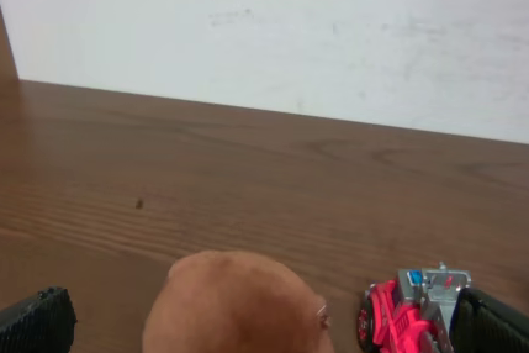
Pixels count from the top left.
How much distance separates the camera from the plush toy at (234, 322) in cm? about 19.8 cm
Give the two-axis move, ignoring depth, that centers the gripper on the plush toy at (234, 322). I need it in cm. 1.0 cm to the left, then 8.4 cm down
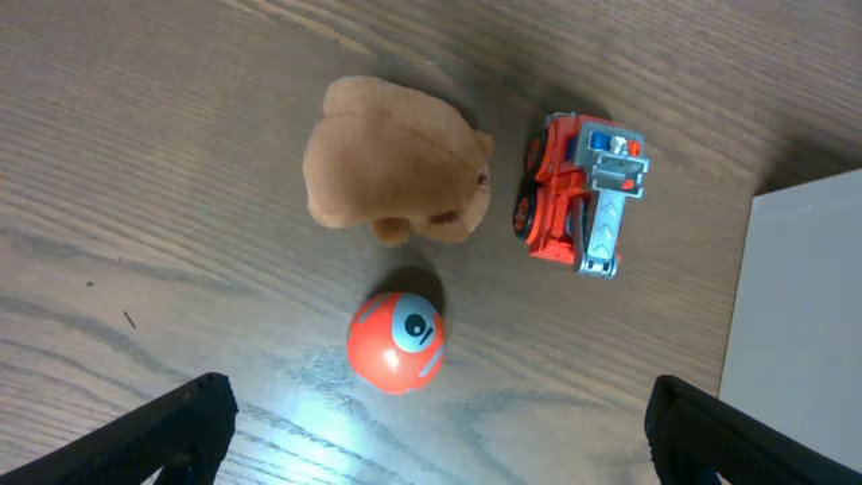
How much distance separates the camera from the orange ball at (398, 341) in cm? about 23.4 cm
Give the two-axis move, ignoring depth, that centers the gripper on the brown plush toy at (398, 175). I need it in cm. 1.7 cm to the left, then 0.7 cm up
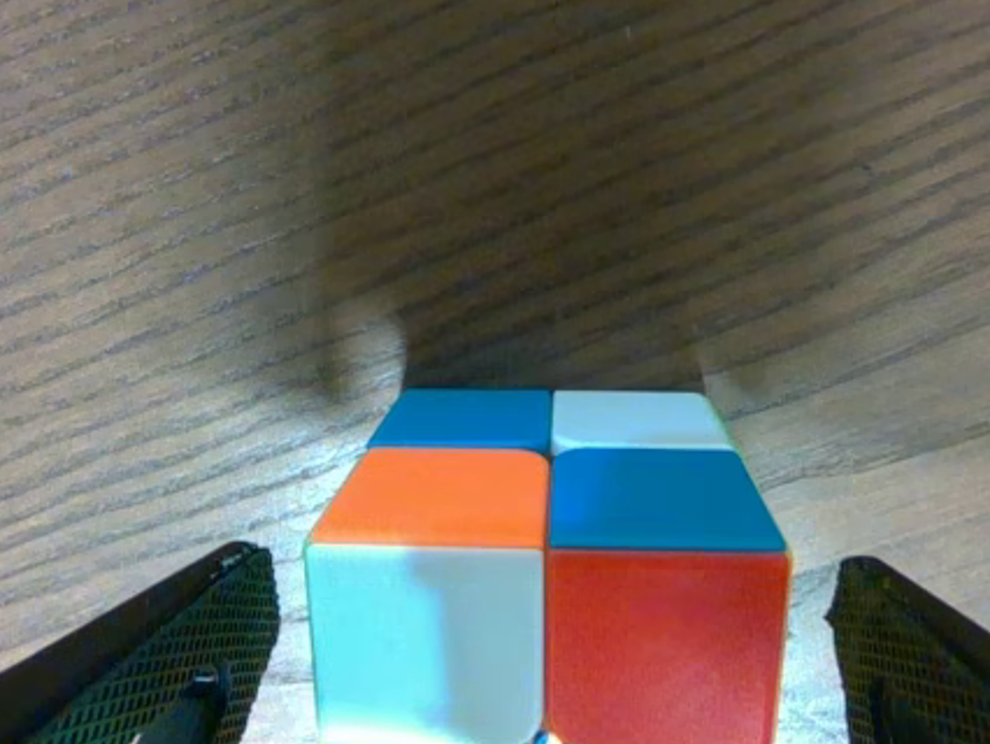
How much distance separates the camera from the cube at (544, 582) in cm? about 7.4 cm
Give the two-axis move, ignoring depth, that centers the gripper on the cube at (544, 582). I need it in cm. 0.0 cm to the left, then 1.8 cm up
